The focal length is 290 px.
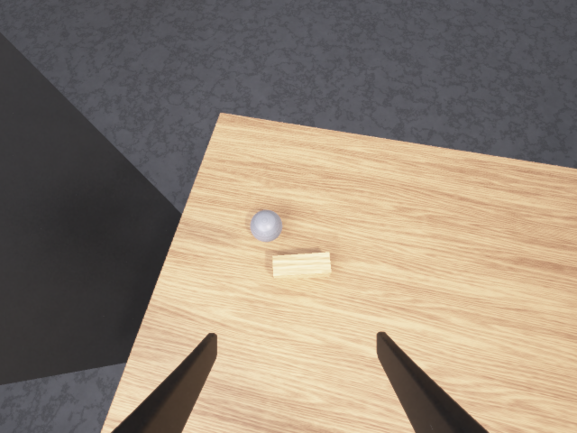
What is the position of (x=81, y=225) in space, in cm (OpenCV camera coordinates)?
(-46.4, 2.0, 66.4)

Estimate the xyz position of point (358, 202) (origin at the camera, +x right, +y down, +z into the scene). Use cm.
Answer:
(10.1, -1.9, 42.1)

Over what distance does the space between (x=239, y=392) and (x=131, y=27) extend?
2141 millimetres

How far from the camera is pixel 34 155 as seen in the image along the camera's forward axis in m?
0.530

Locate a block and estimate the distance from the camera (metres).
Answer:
[301, 266], 0.359 metres

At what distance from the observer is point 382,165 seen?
0.441 meters

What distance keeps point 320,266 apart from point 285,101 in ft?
4.375

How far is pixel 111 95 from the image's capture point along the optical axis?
1.576 m

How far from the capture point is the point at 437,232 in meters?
0.400

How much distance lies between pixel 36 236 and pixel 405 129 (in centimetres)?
143.8

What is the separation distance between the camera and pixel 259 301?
37.5cm

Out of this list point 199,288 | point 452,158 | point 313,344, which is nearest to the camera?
point 313,344

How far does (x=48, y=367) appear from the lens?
2.124 feet

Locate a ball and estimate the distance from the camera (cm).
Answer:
(266, 225), 36.8 cm

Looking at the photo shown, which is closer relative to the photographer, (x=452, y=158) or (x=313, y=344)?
(x=313, y=344)

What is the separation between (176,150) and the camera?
4.703ft

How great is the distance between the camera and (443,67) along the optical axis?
5.143ft

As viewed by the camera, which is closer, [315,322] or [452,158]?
[315,322]

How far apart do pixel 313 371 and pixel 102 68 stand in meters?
1.966
